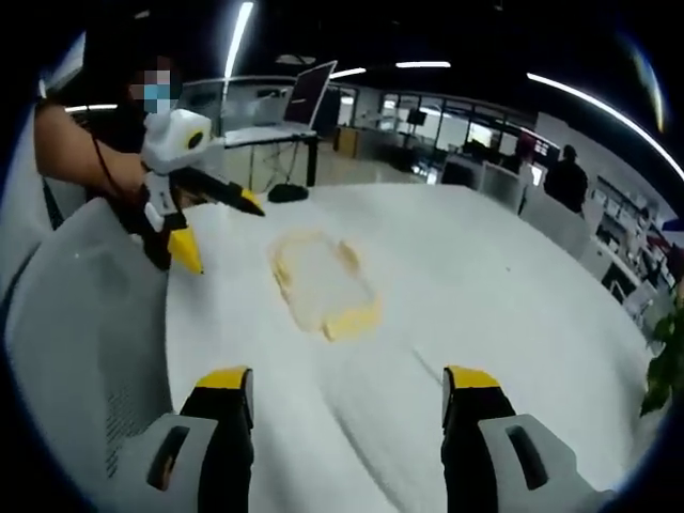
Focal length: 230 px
1. what is distance of the spot at pixel (503,273) to the camera
A. 39.4 cm
B. 59.2 cm
C. 17.5 cm
D. 26.3 cm
A
2. what is distance of the spot at pixel (426,383) to the camera
A. 48.5 cm
B. 20.1 cm
C. 31.2 cm
B
3. what is distance of the spot at pixel (356,333) to the camera
A. 44.8 cm
B. 81.9 cm
C. 24.6 cm
D. 149.4 cm
C
